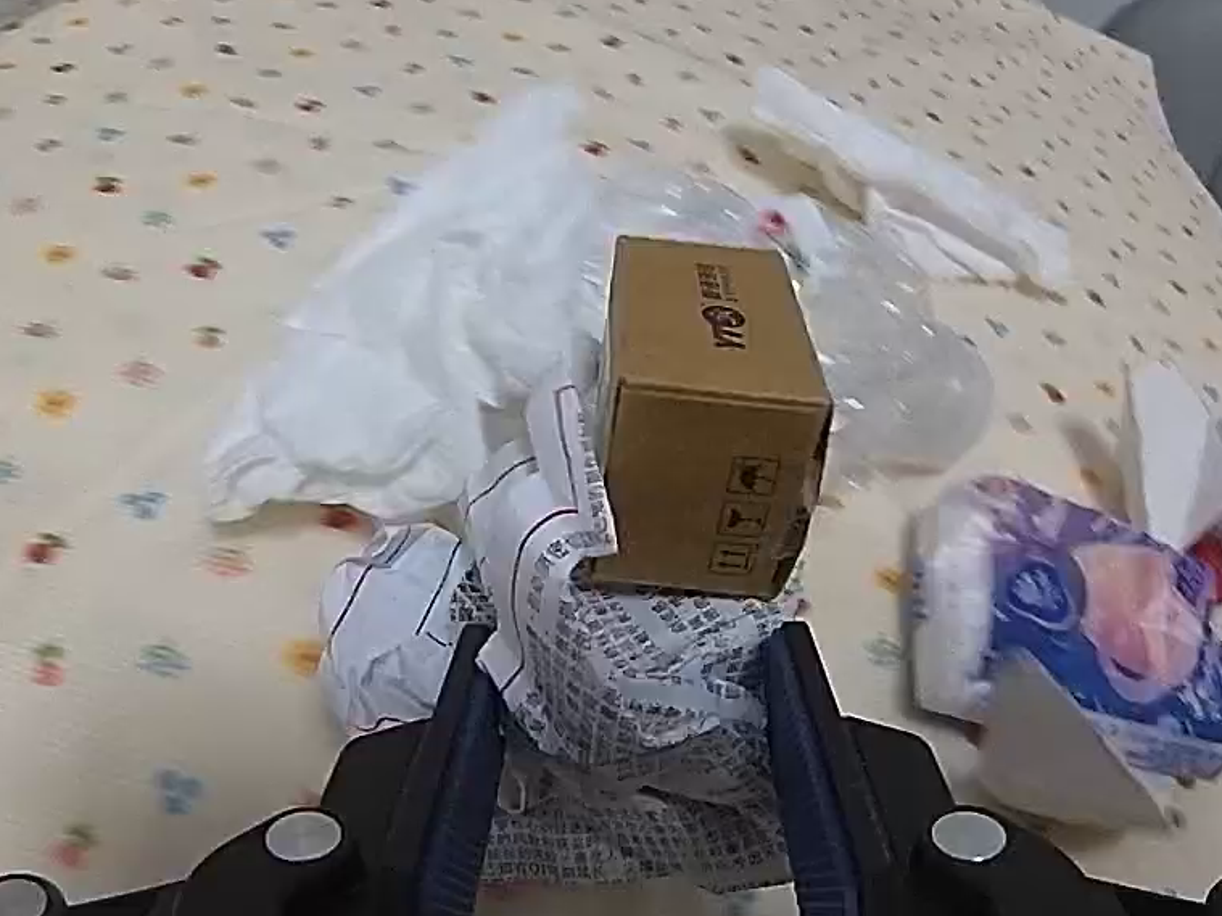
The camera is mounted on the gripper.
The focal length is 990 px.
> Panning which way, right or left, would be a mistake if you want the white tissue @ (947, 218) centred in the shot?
Left.
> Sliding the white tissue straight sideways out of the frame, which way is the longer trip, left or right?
Left.
